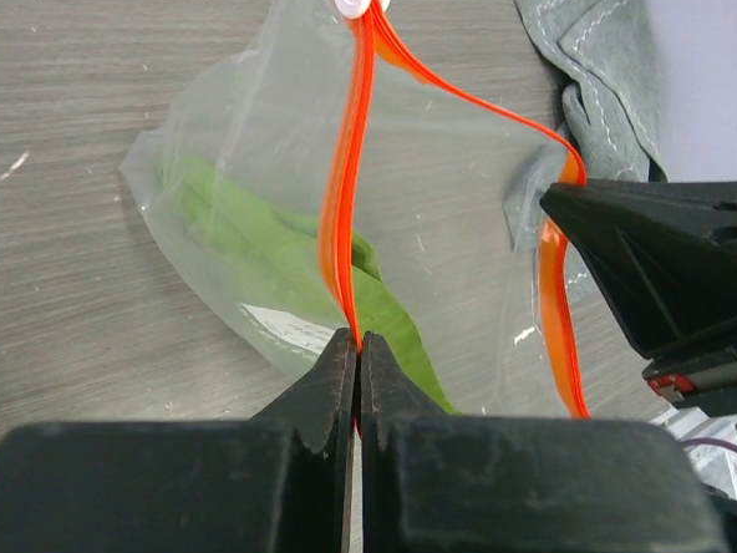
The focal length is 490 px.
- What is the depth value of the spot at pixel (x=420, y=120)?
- 466 millimetres.
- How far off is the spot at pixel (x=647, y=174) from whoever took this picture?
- The camera is 586 millimetres from the spot at pixel (x=647, y=174).
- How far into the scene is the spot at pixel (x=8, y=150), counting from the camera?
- Estimated at 309 millimetres.
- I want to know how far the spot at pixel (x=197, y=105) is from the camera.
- That's 370 millimetres.
